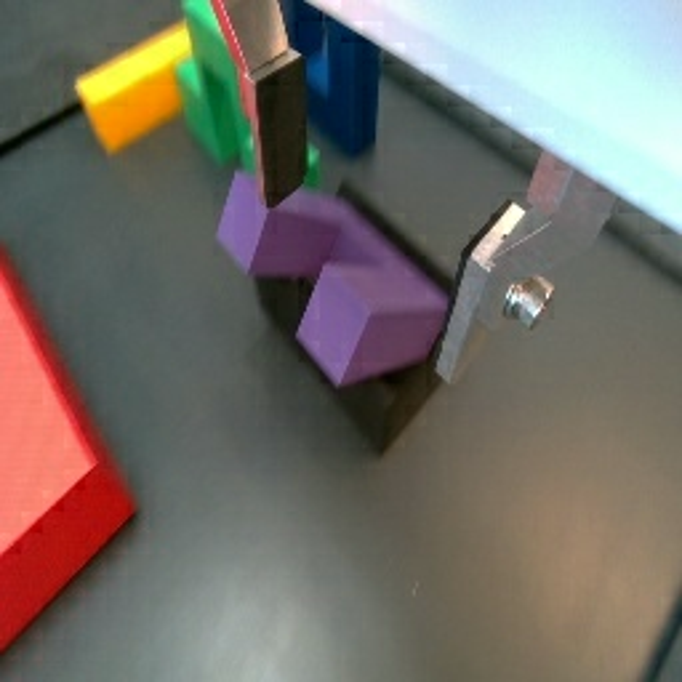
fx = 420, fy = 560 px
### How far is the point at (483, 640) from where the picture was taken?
~20.6 centimetres

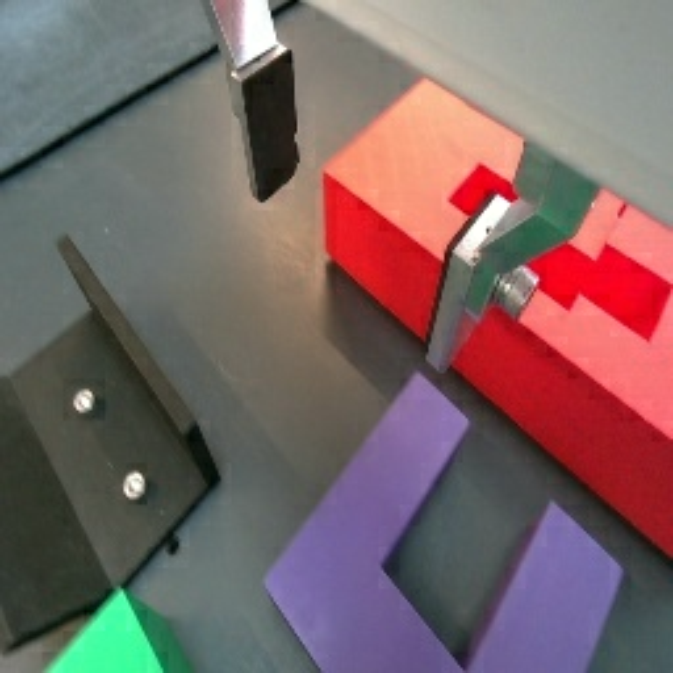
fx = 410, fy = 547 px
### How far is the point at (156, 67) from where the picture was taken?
~36.4 centimetres

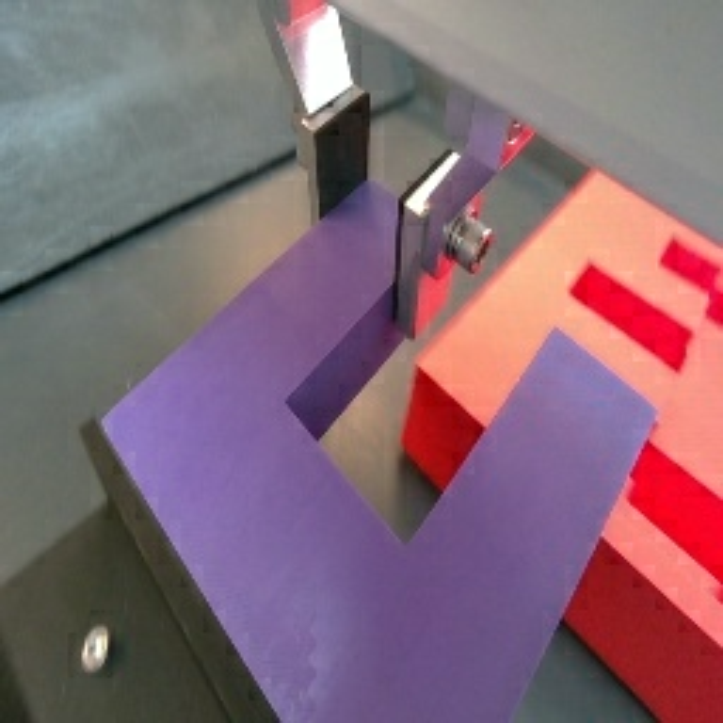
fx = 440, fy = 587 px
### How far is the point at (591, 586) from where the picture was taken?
~18.2 centimetres

